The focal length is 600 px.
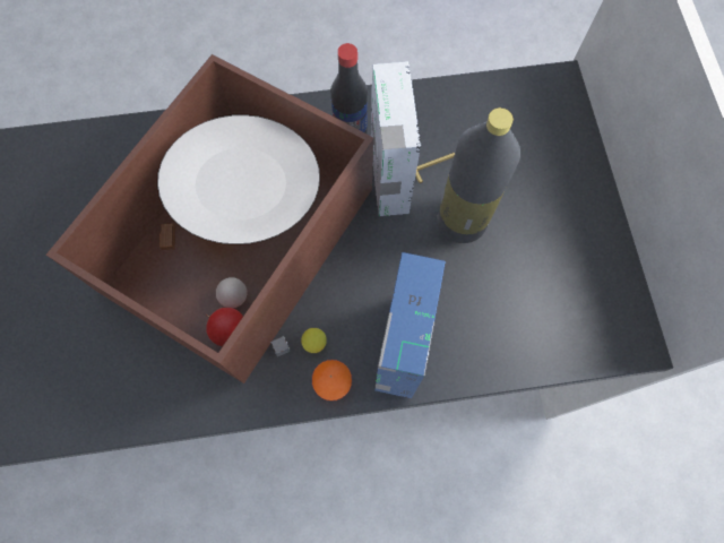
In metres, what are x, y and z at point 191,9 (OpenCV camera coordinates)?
(-0.594, -0.914, 2.109)

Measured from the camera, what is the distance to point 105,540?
5.076ft

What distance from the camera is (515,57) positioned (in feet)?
6.696

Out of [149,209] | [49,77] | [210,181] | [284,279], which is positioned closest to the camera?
[284,279]

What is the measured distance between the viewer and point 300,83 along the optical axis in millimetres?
2007

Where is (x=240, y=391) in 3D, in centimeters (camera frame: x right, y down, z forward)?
(-19.2, 19.1, 95.6)

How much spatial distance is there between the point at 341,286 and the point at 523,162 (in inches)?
15.85

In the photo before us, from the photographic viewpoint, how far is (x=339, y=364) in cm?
92.3

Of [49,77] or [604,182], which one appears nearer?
[604,182]

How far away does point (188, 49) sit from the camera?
2053mm

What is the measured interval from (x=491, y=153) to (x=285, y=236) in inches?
15.81

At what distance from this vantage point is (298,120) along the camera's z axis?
3.207 feet

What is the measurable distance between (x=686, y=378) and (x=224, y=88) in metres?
1.445

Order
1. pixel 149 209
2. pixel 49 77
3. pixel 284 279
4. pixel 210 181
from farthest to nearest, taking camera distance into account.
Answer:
pixel 49 77
pixel 149 209
pixel 210 181
pixel 284 279

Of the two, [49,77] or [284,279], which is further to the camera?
[49,77]

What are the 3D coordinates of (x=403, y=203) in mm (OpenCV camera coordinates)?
(69, -115, 1015)

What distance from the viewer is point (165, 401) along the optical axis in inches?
37.46

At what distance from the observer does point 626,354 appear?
38.39 inches

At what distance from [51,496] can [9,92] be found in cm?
129.9

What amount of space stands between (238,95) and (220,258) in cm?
27.6

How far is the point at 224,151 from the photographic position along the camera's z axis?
0.970 metres

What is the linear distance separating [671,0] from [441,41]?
1.292m
